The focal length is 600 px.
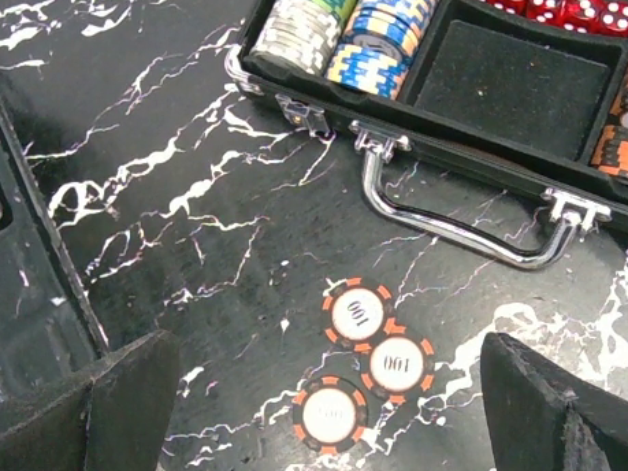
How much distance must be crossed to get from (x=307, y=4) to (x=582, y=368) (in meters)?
0.236

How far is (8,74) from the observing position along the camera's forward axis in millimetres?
411

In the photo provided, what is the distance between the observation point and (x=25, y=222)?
38.1 centimetres

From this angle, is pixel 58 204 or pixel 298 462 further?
pixel 58 204

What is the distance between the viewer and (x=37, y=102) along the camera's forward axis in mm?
401

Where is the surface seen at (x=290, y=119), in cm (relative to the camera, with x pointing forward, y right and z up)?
(33.0, -1.2, 6.2)

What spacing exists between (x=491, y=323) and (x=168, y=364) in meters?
0.203

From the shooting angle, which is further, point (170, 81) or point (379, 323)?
point (170, 81)

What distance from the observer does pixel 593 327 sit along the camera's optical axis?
291 mm

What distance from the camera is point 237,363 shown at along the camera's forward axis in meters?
0.327

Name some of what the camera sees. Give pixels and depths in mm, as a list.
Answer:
- case handle [446, 232]: 312 mm

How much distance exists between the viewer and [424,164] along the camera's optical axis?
332 mm

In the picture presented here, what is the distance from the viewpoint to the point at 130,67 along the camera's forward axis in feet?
1.284

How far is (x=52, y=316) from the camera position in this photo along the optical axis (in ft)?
1.186

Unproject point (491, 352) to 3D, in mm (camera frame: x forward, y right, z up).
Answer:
(133, 41, -27)

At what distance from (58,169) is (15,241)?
0.052 meters

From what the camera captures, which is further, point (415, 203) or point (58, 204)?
point (58, 204)

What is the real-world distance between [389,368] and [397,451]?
0.138ft
